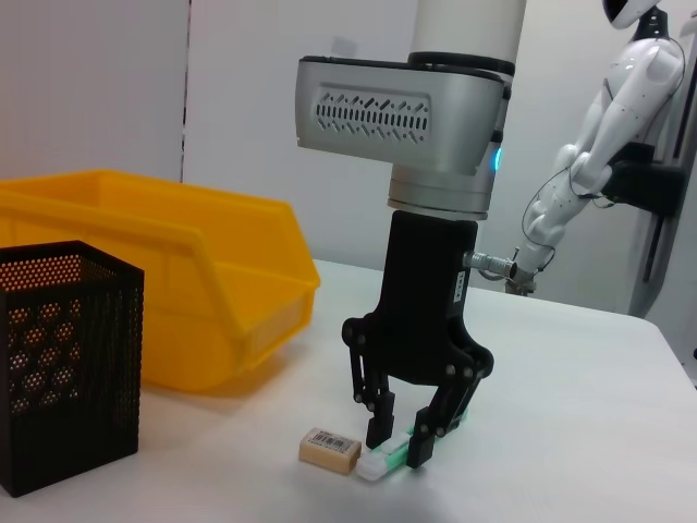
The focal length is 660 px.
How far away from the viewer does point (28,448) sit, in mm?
331
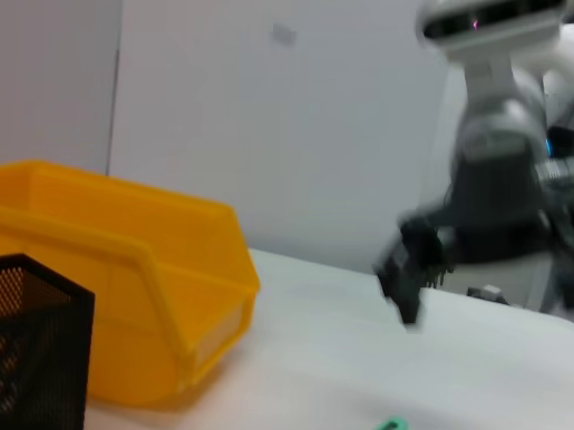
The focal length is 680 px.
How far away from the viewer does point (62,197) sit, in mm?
568
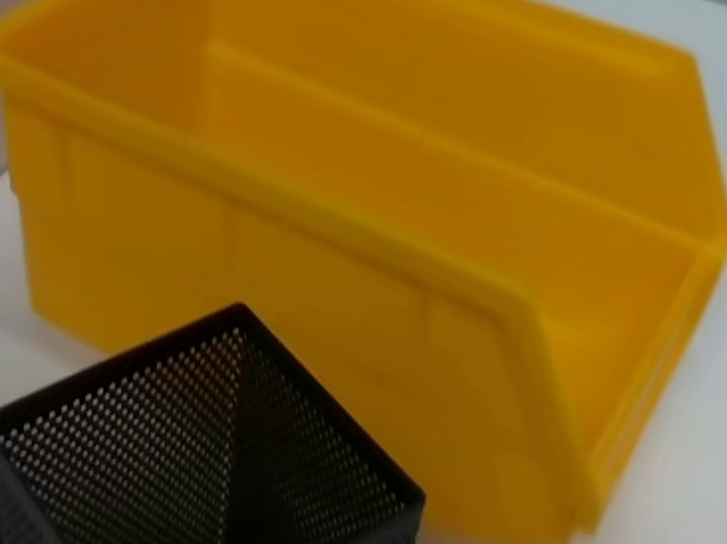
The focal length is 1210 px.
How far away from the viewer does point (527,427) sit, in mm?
333
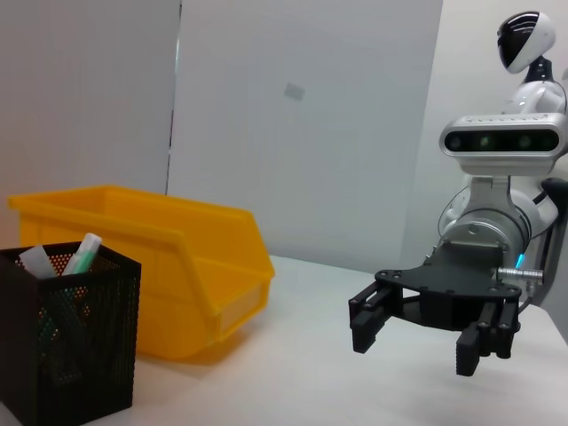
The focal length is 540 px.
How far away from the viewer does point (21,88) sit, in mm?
557
